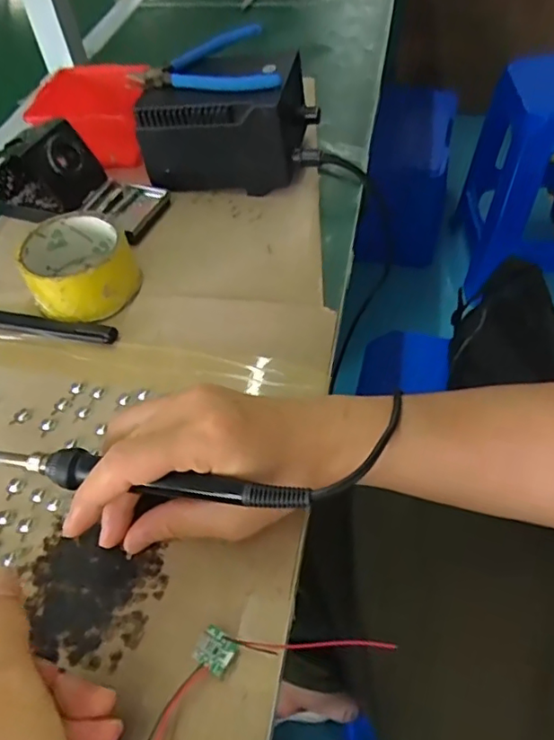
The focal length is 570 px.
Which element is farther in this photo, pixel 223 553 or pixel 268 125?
pixel 268 125

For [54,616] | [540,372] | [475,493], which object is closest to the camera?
[54,616]

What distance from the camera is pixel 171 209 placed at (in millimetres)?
542

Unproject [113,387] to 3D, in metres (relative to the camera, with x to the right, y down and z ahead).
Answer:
(-0.118, 0.013, 0.409)

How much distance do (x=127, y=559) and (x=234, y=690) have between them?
0.093 metres

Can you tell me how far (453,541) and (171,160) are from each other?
1.374 ft

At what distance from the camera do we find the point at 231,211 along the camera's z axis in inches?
21.10

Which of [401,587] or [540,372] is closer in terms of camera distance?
[401,587]

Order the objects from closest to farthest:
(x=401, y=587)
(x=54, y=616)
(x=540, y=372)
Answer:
(x=54, y=616) → (x=401, y=587) → (x=540, y=372)

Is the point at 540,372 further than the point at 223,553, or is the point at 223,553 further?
the point at 540,372

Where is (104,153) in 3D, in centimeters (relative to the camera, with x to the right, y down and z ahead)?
(-17.9, -22.5, 59.1)

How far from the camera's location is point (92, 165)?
540 mm

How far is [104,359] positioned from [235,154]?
0.749 feet

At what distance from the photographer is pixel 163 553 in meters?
0.328

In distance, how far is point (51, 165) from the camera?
1.649 ft

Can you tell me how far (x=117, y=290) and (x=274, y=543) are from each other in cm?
23.9

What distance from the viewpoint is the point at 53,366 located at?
42.3 cm

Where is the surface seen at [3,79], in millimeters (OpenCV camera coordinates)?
(-594, -629, 1236)

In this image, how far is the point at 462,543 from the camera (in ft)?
1.395

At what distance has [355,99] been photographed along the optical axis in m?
0.652

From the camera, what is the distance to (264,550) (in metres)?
0.322

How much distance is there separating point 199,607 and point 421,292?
142.6cm

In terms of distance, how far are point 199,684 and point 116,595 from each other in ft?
0.223
